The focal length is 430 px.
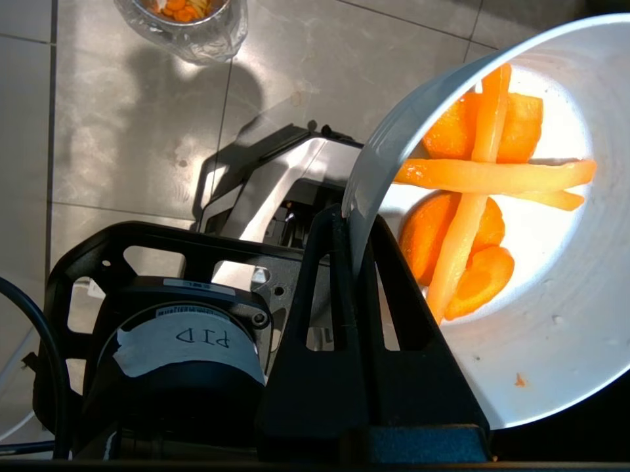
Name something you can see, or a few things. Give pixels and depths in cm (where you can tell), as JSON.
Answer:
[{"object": "scraps", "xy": [476, 217]}, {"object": "dish", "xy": [599, 276]}, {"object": "trash bin", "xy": [187, 25], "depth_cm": 70.6}, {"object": "grey tiled floor", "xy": [140, 131], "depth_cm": 99.8}]

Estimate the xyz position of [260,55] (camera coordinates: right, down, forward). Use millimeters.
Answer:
(-127, -424, 1003)

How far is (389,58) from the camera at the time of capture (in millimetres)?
1072

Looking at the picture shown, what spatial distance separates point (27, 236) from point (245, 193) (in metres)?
0.46

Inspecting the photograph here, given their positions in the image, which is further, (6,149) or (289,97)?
(289,97)

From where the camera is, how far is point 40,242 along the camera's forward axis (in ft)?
3.14

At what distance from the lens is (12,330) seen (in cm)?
81.8

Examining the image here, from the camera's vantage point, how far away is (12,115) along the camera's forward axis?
0.70 m

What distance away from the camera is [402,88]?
110.6cm

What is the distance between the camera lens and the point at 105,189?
1.02m

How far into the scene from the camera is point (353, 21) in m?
1.02

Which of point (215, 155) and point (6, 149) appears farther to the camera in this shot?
point (215, 155)

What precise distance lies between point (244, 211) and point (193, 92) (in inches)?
13.31

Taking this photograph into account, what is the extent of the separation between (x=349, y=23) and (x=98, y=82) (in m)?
0.59

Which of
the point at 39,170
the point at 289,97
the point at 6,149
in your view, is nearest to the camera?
the point at 6,149

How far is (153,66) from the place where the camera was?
3.138ft

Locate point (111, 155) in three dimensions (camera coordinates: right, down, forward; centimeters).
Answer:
(-48.1, -18.9, 100.1)

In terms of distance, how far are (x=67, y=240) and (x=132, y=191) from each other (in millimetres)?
204
